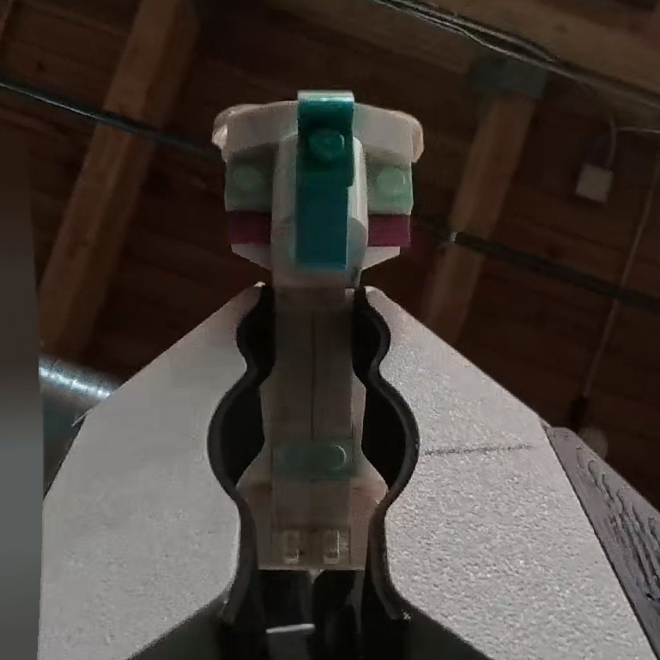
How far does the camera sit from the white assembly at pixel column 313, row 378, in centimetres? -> 12.9
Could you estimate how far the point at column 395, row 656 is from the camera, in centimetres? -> 7.2
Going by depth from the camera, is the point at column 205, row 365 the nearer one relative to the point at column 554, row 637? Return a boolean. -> False
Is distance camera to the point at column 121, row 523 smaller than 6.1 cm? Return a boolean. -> False
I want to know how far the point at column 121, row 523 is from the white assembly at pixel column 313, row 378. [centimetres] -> 5.6
